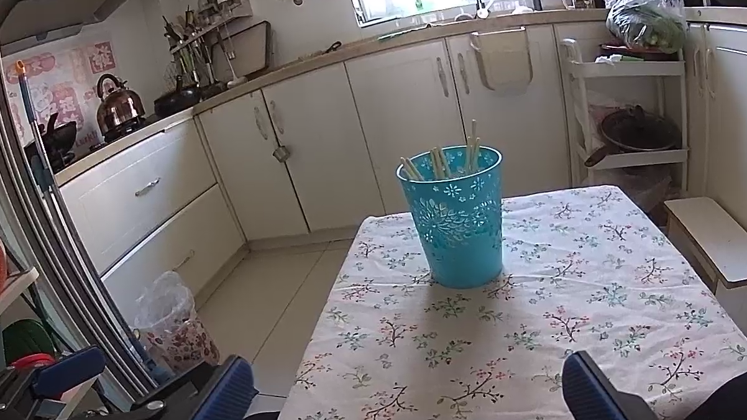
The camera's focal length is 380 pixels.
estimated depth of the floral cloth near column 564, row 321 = 40 cm
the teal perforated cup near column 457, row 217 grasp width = 12 cm
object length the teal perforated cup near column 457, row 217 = 20 cm
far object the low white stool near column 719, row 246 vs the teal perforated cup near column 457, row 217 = The low white stool
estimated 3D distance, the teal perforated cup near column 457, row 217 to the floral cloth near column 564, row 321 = 17 cm
